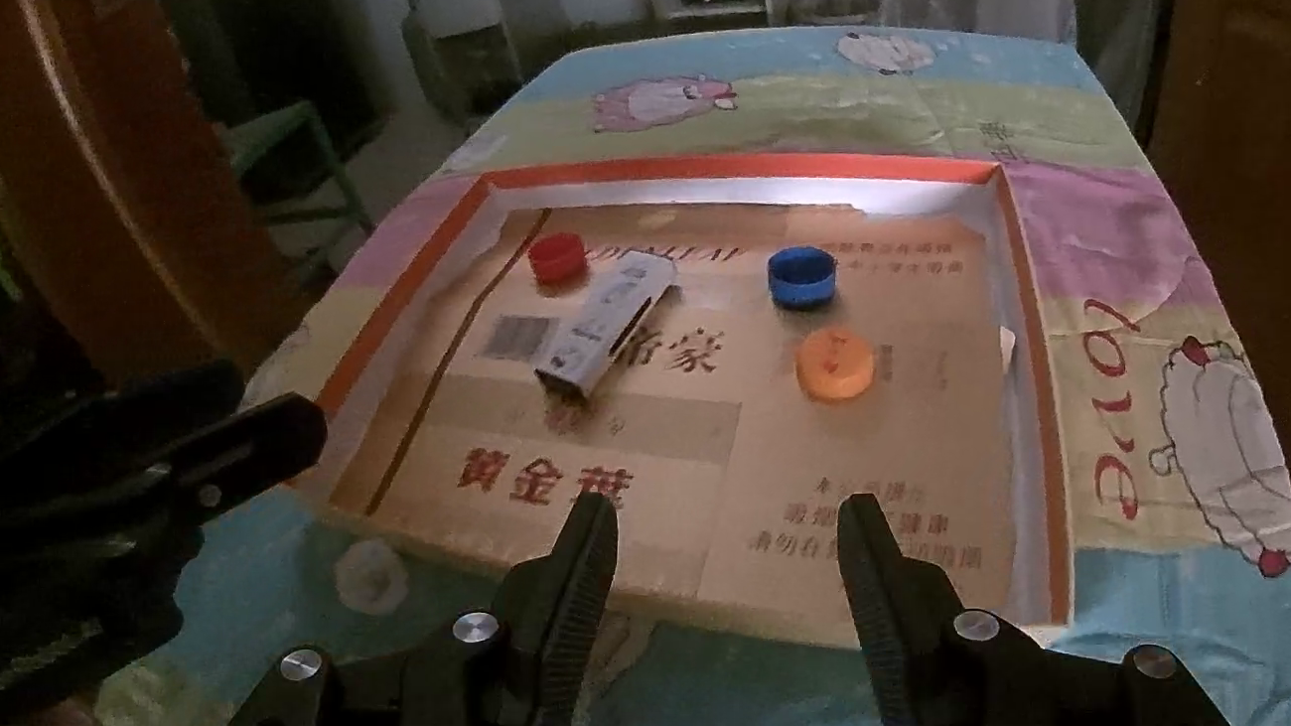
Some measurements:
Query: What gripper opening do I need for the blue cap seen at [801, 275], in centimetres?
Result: 3.0 centimetres
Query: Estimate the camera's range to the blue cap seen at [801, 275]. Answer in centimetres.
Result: 26.4 centimetres
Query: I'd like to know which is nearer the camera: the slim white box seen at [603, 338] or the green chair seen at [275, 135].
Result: the slim white box
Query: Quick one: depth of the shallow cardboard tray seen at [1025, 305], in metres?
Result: 0.223 metres
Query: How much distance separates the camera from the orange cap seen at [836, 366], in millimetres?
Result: 225 millimetres
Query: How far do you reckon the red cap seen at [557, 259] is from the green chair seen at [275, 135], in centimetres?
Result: 144.1 centimetres
